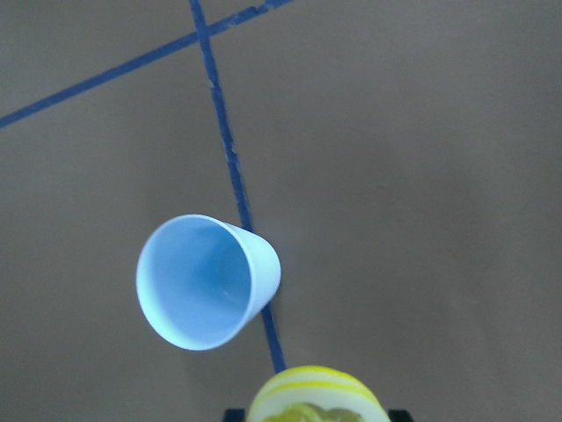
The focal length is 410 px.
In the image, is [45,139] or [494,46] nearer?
[494,46]

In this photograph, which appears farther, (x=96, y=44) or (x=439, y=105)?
(x=96, y=44)

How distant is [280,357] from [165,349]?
9.9 centimetres

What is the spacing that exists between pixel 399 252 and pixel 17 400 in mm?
371

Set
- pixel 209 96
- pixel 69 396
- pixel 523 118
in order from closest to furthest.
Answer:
pixel 523 118 < pixel 209 96 < pixel 69 396

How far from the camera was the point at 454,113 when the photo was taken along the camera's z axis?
0.28 m

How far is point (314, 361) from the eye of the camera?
300mm

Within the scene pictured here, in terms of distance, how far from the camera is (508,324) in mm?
265

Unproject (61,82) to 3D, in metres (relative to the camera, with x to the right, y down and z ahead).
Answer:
(-0.209, -0.121, 0.384)

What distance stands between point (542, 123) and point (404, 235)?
0.376 feet

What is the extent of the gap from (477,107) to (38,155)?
0.38 metres

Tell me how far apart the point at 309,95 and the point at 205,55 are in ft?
0.32

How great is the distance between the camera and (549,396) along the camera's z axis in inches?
10.11

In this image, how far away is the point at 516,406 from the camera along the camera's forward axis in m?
0.26

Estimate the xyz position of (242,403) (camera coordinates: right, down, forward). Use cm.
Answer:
(-3.0, 14.9, 31.2)

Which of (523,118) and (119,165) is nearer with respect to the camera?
(523,118)

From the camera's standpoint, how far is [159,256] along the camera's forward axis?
261 millimetres

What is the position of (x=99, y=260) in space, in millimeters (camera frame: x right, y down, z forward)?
(-162, 45, 360)

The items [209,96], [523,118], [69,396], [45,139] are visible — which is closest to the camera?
[523,118]

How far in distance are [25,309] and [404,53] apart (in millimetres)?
399

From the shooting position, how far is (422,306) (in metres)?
0.28

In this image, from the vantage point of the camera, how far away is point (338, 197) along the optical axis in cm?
30.2

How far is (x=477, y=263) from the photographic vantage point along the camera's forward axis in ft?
0.89
